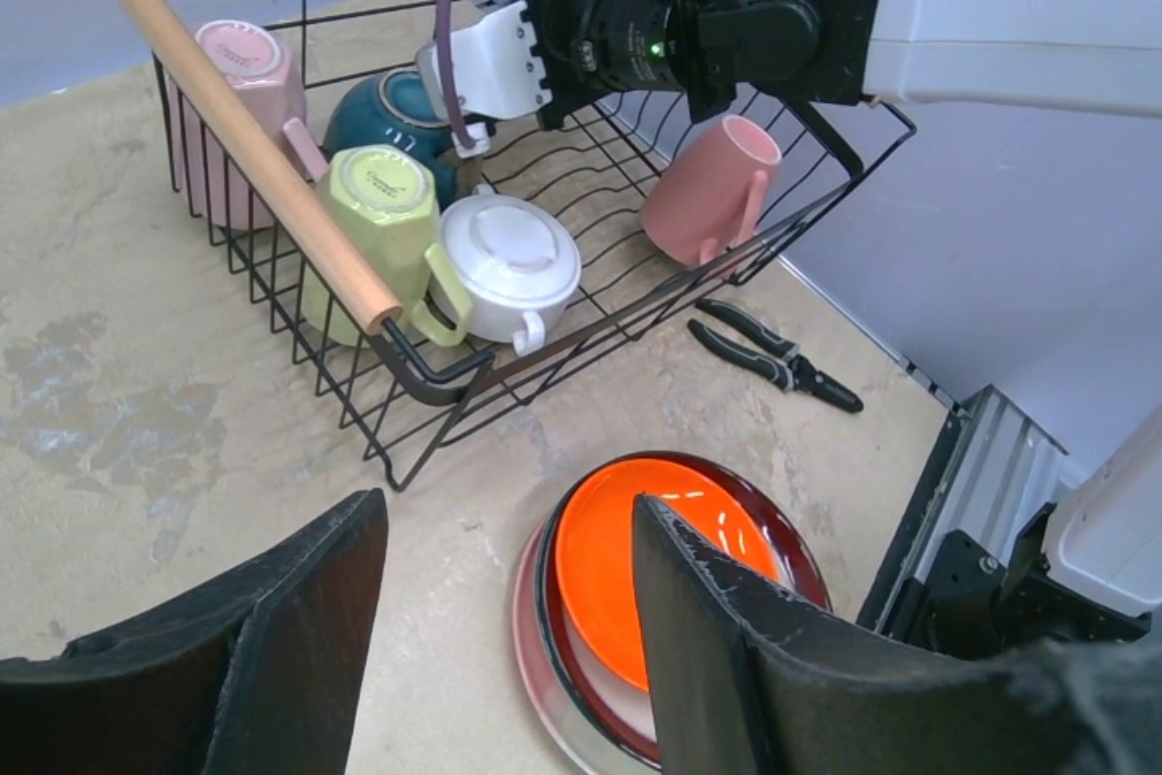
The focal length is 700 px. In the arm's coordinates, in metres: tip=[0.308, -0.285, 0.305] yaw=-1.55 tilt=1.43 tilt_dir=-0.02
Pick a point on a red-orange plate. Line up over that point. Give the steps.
Red-orange plate: at (596, 520)
Spot straight below the gripper: (360, 713)
Error right in the picture ≈ 0.125 m
Error up in the picture ≈ 0.112 m
Picture right, in the arm's axes = (cos(yaw), sin(yaw)) = (cos(-1.55), sin(-1.55)) = (0.021, -1.000)
Picture up, in the arm's axes = (-sin(yaw), cos(yaw)) = (1.000, 0.021)
Move = error right × picture right + error up × picture up = 0.125 × (0.021, -1.000) + 0.112 × (1.000, 0.021) = (0.115, -0.123) m
Goal = tip + move = (0.308, -0.285) + (0.115, -0.123) = (0.423, -0.408) m
Length of the move = √(0.115² + (-0.123)²) = 0.168 m
Already lined up (within 0.02 m)? 0.168 ≥ 0.02, so no
